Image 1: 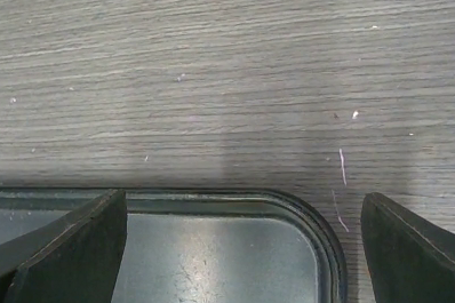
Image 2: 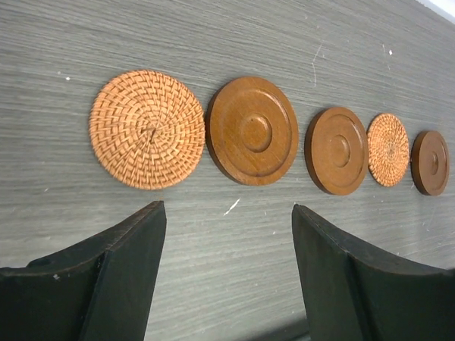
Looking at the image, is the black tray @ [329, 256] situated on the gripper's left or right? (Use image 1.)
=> For the black tray @ [329, 256], it's right.
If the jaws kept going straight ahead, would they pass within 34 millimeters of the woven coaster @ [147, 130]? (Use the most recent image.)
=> no
